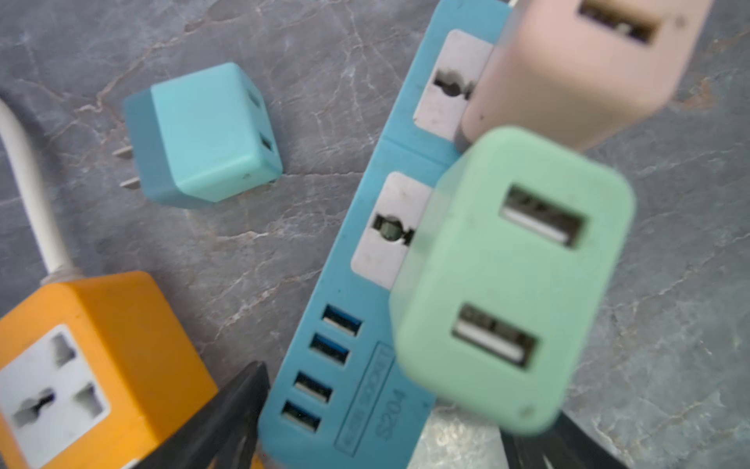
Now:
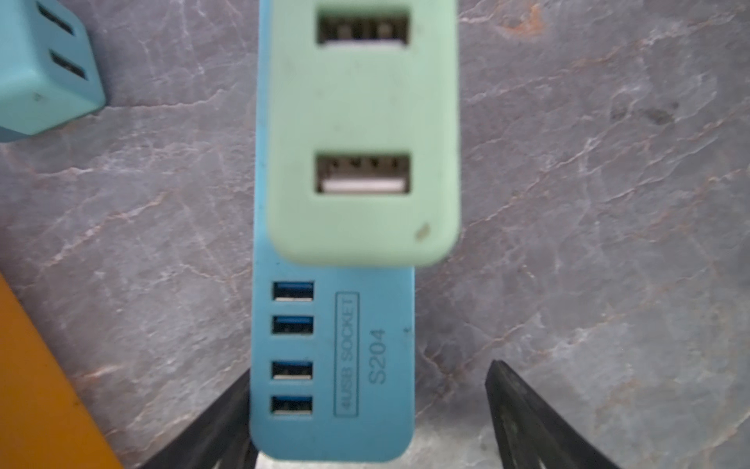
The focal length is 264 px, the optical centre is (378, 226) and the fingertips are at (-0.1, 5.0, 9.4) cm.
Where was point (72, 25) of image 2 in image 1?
[259, 100]
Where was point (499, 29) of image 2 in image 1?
[668, 102]
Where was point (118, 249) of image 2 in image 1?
[293, 311]
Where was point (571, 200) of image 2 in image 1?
[747, 276]
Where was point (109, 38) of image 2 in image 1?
[284, 109]
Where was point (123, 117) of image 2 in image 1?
[297, 185]
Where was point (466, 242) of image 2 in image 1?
[639, 316]
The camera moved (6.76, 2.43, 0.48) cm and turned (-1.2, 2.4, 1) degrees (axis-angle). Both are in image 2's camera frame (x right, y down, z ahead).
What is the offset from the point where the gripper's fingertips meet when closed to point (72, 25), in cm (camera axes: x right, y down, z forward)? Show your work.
In image 1: (259, 100)
Lens distortion: small
Without the rotation = (259, 100) rotated by (1.2, -2.4, -1) degrees = (242, 93)
Disparity in x = 242 - 72 = 170 px
Pixels from centre = 242 - 378 = -136 px
Depth = (focal length * move right - pixels from centre * move ahead) / disparity = (264 * 6.76 - (-136) * 0.48) / 170 = (1784.64 - (-65.28)) / 170 = 1849.92 / 170 = 10.9 cm
Right of the camera ~ -12.7 cm
Down from the camera ~ -7.8 cm
Offset = (right, down, depth) - fingertips = (-12.7, -7.8, 10.9) - (-0.1, 5.0, 9.4) = (-12.6, -12.8, 1.5) cm
Between the fingers? no
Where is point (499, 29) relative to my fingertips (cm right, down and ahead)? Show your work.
In image 1: (668, 102)
Lens distortion: small
Without the rotation = (668, 102) rotated by (1.2, -2.4, -1) degrees = (645, 96)
Disparity in x = 645 - 499 = 146 px
Pixels from centre = 645 - 378 = 267 px
Depth = (focal length * move right - pixels from centre * move ahead) / disparity = (264 * 6.76 - 267 * 0.48) / 146 = (1784.64 - 128.16) / 146 = 1656.48 / 146 = 11.3 cm
Right of the camera ~ 5.2 cm
Down from the camera ~ -7.9 cm
Offset = (right, down, depth) - fingertips = (5.2, -7.9, 11.3) - (-0.1, 5.0, 9.4) = (5.3, -12.9, 1.9) cm
Between the fingers? no
